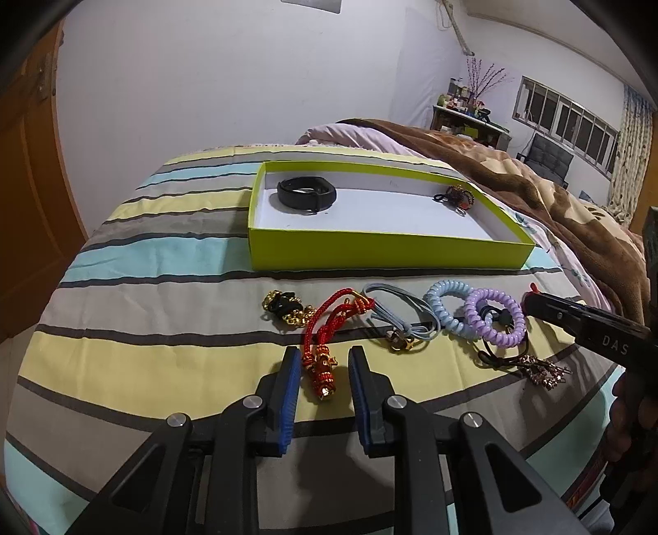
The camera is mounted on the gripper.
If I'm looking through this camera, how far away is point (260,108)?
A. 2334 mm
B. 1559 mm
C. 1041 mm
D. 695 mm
C.

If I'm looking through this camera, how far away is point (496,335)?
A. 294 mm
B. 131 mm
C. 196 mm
B.

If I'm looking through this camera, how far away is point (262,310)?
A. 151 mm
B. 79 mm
A.

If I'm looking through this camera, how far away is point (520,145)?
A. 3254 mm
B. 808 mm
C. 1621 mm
C.

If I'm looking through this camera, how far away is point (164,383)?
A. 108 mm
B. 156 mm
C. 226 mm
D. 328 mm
A.

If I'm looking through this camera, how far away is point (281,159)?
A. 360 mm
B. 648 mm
A.

